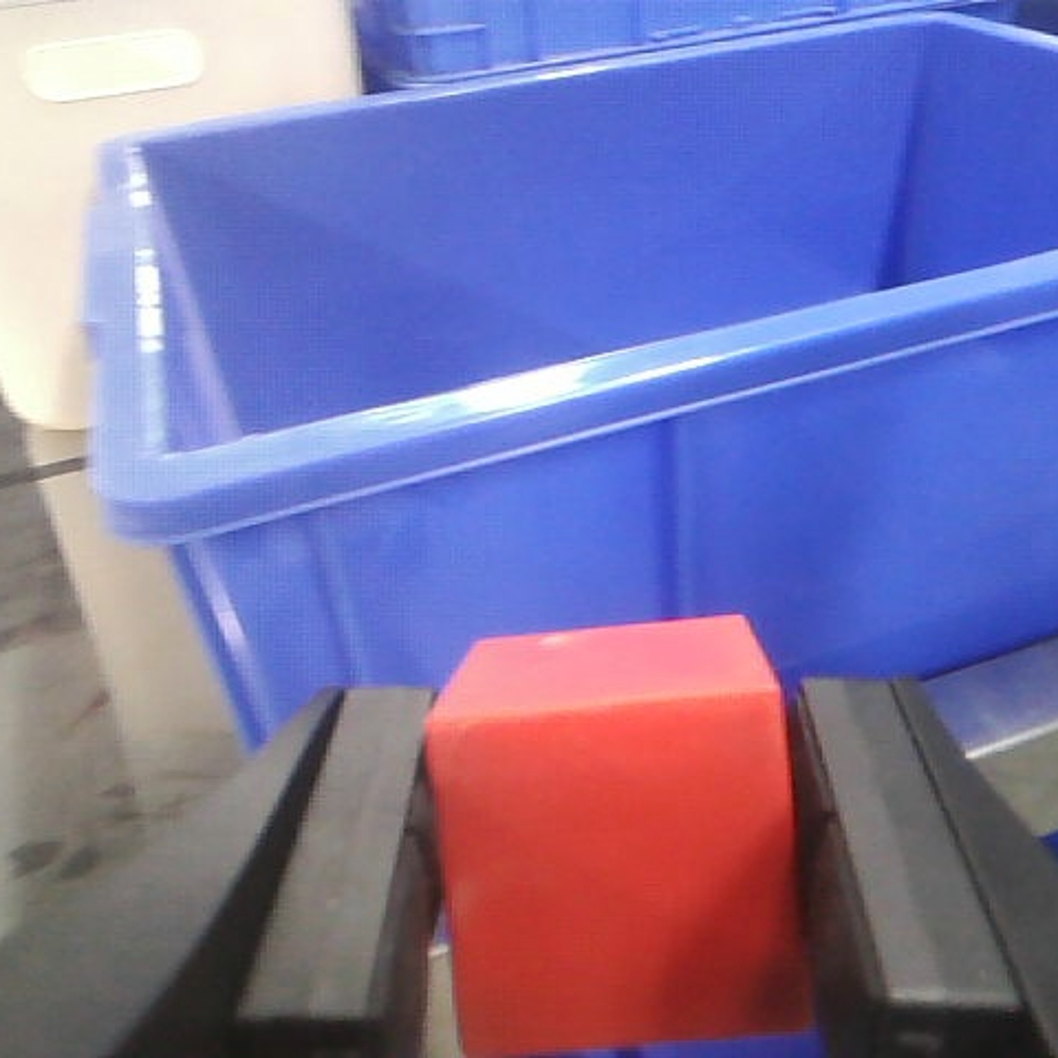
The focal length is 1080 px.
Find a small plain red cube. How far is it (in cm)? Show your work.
Pixel: (611, 765)
Opposite edges: (441, 852), (792, 821)
Size in the image = √((792 - 441)² + (852 - 821)²) = 352 px
True size ≈ 3.4 cm
Distance from the camera = focal length × true size / size in the image = 1080 × 3.4 / 352 = 10.4 cm
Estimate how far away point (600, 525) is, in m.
0.317
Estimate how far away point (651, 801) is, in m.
0.104
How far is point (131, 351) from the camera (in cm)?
31.4
